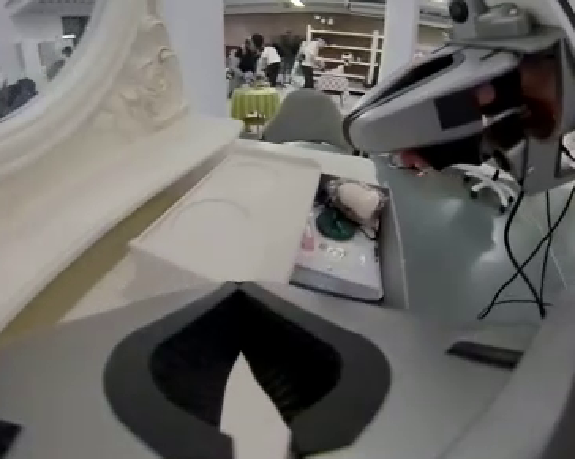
Prompt: Point (x=428, y=188) vs point (x=152, y=281): is the first one farther from the camera? (yes/no)
Response: yes

Prompt: If I drew a straight line from point (x=108, y=223) to point (x=106, y=300), how long would it be in centimetres? Leave out the unit.
Response: 9.4

Prompt: I'm trying to tell which is farther from the camera, point (x=106, y=300) or point (x=169, y=196).
Response: point (x=169, y=196)

Prompt: Distance of point (x=108, y=223) from the lens in centimetres? Leave out the unit.
Response: 19.1

